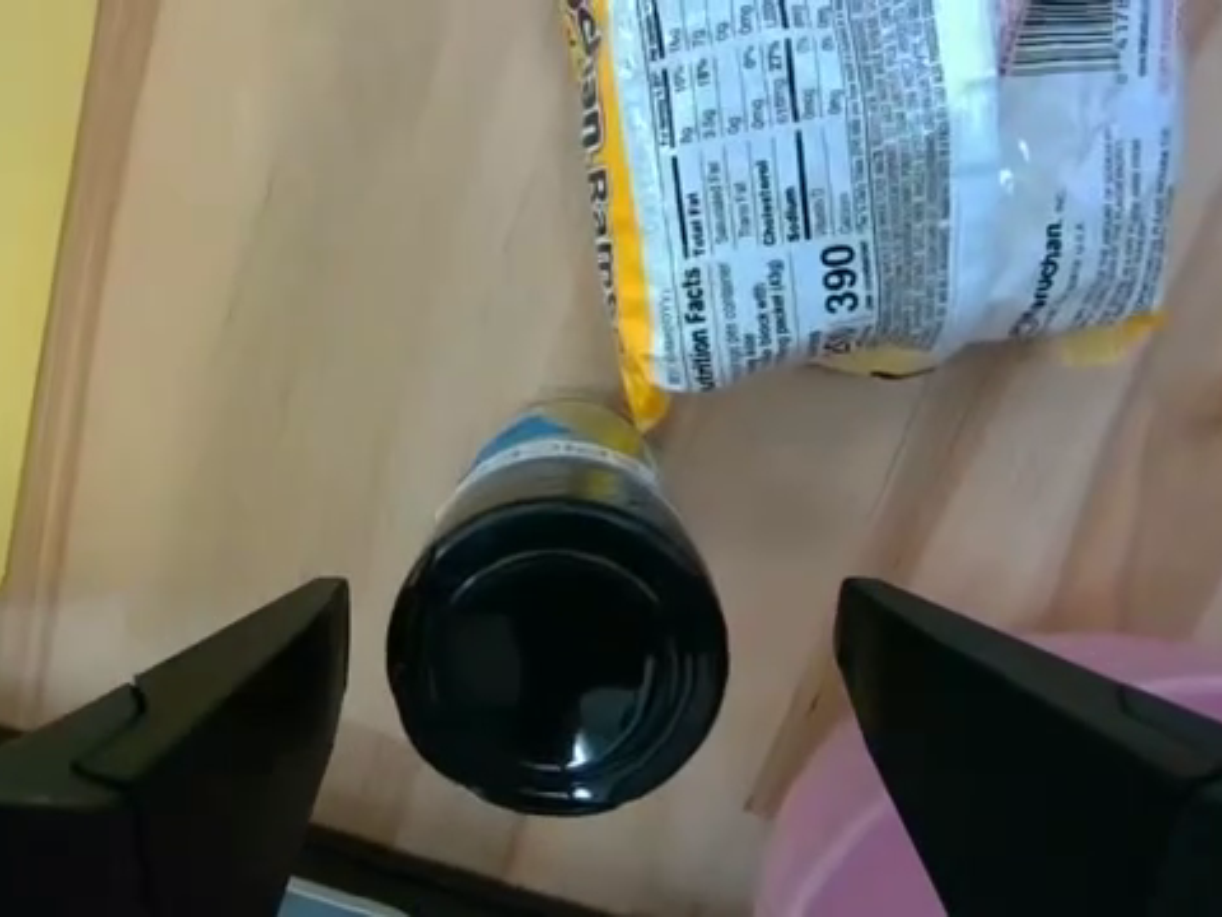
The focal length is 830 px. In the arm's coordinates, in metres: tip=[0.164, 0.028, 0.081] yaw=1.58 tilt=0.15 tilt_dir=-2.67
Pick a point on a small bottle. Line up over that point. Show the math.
Small bottle: pixel (558, 625)
Going straight down, the gripper lands at: (600, 610)
Gap right in the image ≈ -0.005 m
Gap up in the image ≈ 0.004 m
Image right, in the arm's axes = (cos(yaw), sin(yaw)) = (cos(1.58), sin(1.58)) = (-0.009, 1.000)
Image up, in the arm's axes = (-sin(yaw), cos(yaw)) = (-1.000, -0.009)
Move = gap right × image right + gap up × image up = -0.005 × (-0.009, 1.000) + 0.004 × (-1.000, -0.009) = (-0.004, -0.005) m
Target = tip + move = (0.164, 0.028) + (-0.004, -0.005) = (0.160, 0.023) m
Length of the move = √((-0.004)² + (-0.005)²) = 0.006 m
Lined up before moving (within 0.02 m)? 0.006 < 0.02, so yes
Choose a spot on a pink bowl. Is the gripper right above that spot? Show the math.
Pink bowl: pixel (841, 844)
Going straight down, the gripper lands at: (600, 610)
Gap right in the image ≈ 0.044 m
Gap up in the image ≈ -0.052 m
Image right, in the arm's axes = (cos(yaw), sin(yaw)) = (cos(1.58), sin(1.58)) = (-0.009, 1.000)
Image up, in the arm's axes = (-sin(yaw), cos(yaw)) = (-1.000, -0.009)
Move = gap right × image right + gap up × image up = 0.044 × (-0.009, 1.000) + (-0.052) × (-1.000, -0.009) = (0.052, 0.044) m
Target = tip + move = (0.164, 0.028) + (0.052, 0.044) = (0.216, 0.072) m
Length of the move = √(0.052² + 0.044²) = 0.068 m
Lined up (within 0.02 m)? 0.068 ≥ 0.02, so no
